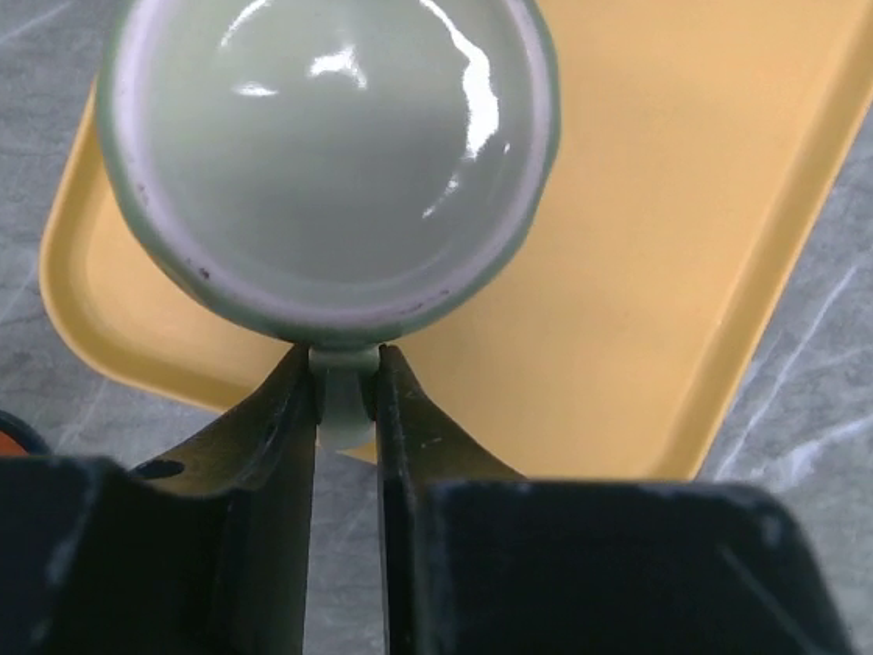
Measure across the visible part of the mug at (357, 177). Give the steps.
True span ~ 8.0 cm
Edges: (109, 177), (546, 177)
Span in the image = 546 - 109 = 437 px
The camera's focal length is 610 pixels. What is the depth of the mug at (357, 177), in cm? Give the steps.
Depth = focal length * true span / span in the image = 610 * 8.0 / 437 = 11.2 cm
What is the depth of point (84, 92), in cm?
17.6
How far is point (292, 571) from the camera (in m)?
0.089
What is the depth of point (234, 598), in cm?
6.1
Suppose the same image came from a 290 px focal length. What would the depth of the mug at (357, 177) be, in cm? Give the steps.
Depth = focal length * true span / span in the image = 290 * 8.0 / 437 = 5.3 cm
